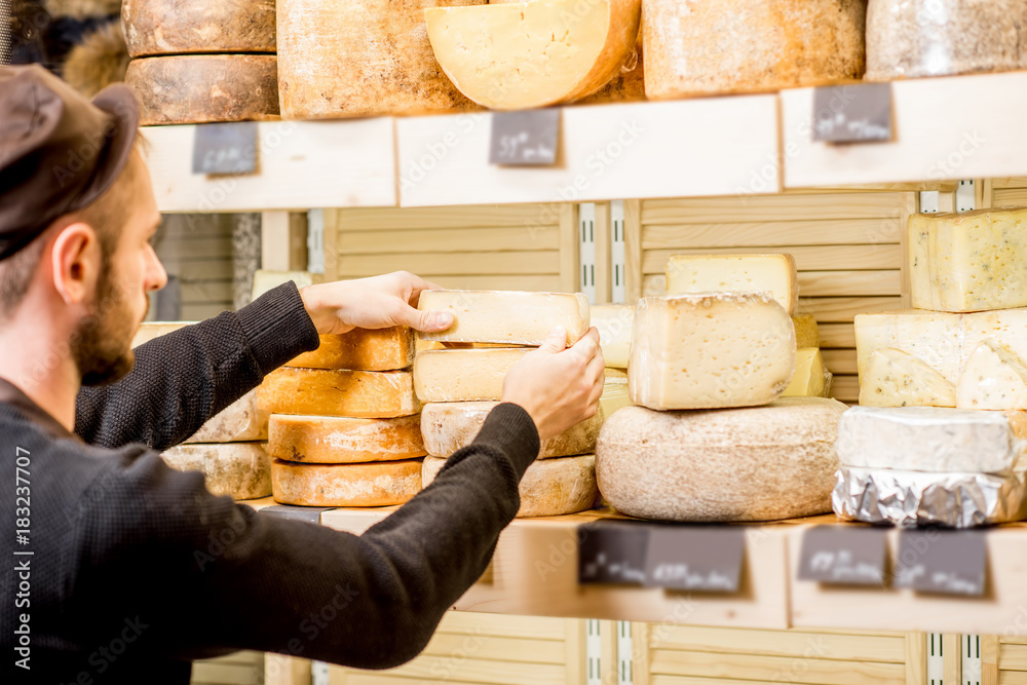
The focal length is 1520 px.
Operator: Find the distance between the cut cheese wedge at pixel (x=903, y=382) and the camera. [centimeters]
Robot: The camera is 200 centimetres from the cut cheese wedge at pixel (x=903, y=382).
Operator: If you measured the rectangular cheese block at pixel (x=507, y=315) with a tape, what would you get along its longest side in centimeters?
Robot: About 22 centimetres.
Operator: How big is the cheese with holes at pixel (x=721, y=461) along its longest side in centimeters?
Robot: I'd guess 29 centimetres.
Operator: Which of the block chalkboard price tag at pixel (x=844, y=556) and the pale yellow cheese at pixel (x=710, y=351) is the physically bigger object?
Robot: The pale yellow cheese is the bigger object.
